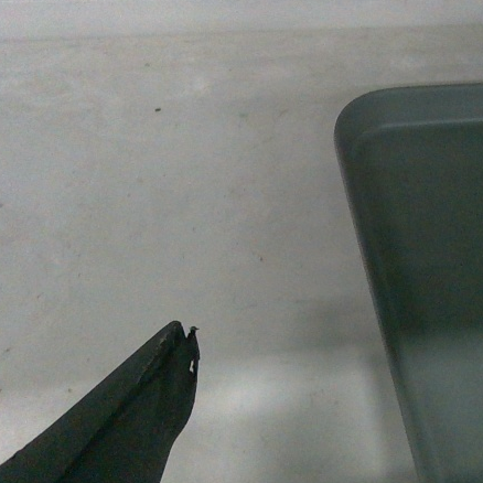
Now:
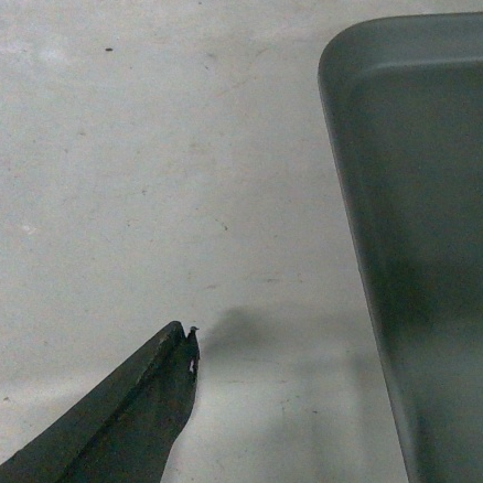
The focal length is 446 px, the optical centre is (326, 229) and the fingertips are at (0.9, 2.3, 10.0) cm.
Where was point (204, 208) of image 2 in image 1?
[243, 243]
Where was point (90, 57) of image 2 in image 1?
[143, 116]
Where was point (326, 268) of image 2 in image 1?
[343, 292]
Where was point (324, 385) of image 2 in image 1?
[343, 382]
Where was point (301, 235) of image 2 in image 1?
[322, 265]
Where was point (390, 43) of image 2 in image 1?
[393, 108]
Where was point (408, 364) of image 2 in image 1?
[409, 360]
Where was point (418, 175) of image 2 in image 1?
[416, 218]
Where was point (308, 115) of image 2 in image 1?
[325, 166]
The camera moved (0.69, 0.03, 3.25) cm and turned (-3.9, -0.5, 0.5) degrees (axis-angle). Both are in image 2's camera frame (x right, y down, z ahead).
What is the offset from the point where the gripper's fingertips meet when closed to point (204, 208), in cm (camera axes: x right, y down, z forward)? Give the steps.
Match in image 1: (243, 243)
Lens distortion: small
With the camera's turn undone = (243, 243) rotated by (3.9, 0.5, -0.5) degrees = (247, 213)
Disparity in x = 247 - 204 = 43 px
Pixels from centre = 247 - 326 = -79 px
Depth = (focal length * move right - pixels from centre * move ahead) / disparity = (446 * 0.69 - (-79) * 3.25) / 43 = (307.74 - (-256.75)) / 43 = 564.49 / 43 = 13.1 cm
Right of the camera = (x - centre x) * depth / focal length = (204 - 326) * 13.1 / 446 = -3.6 cm
Down from the camera = (y - centre y) * depth / focal length = (208 - 229) * 13.1 / 446 = -0.6 cm
From the fingertips = (right, down, depth) - fingertips = (-3.6, -0.6, 13.1) - (0.9, 2.3, 10.0) = (-4.5, -2.9, 3.1) cm
Between the fingers? no
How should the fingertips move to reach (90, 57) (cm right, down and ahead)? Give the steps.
Match in image 1: (143, 116)
Lens distortion: small
With the camera's turn undone = (143, 116) rotated by (3.9, 0.5, -0.5) degrees = (143, 85)
Disparity in x = 143 - 90 = 53 px
Pixels from centre = 143 - 326 = -183 px
Depth = (focal length * move right - pixels from centre * move ahead) / disparity = (446 * 0.69 - (-183) * 3.25) / 53 = (307.74 - (-594.75)) / 53 = 902.49 / 53 = 17.0 cm
Right of the camera = (x - centre x) * depth / focal length = (90 - 326) * 17.0 / 446 = -9.0 cm
Down from the camera = (y - centre y) * depth / focal length = (57 - 229) * 17.0 / 446 = -6.6 cm
From the fingertips = (right, down, depth) - fingertips = (-9.0, -6.6, 17.0) - (0.9, 2.3, 10.0) = (-9.9, -8.9, 7.0) cm
Between the fingers? no
